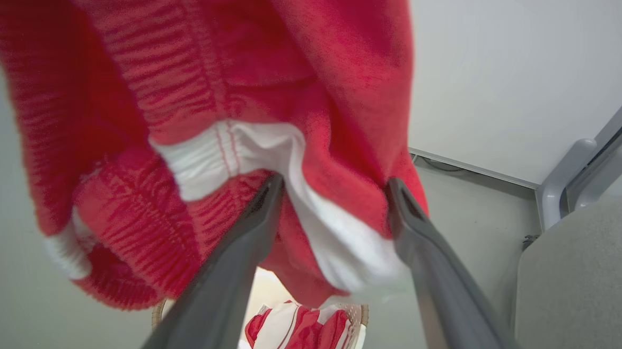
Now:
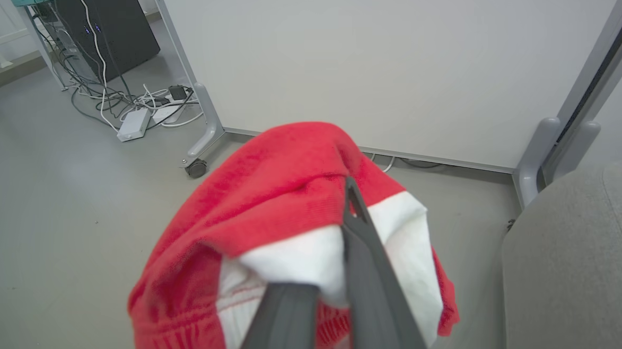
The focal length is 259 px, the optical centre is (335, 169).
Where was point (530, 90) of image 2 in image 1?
[573, 108]
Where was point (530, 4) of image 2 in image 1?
[591, 20]
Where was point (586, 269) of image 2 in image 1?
[614, 298]
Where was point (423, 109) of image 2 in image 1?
[458, 112]
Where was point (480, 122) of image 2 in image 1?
[514, 133]
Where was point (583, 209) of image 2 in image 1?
[618, 238]
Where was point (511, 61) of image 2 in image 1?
[559, 76]
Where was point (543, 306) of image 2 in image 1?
[562, 327]
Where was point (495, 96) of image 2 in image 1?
[535, 109]
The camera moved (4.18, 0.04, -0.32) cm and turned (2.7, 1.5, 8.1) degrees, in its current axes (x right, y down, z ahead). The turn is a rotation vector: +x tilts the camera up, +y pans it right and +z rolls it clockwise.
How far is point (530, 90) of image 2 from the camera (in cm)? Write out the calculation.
Same point in image 1: (573, 108)
Lens distortion: too large to triangulate
Estimated depth: about 53.1 cm
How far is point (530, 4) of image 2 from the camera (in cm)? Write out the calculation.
Same point in image 1: (591, 20)
Lens distortion: too large to triangulate
Estimated depth: about 43.7 cm
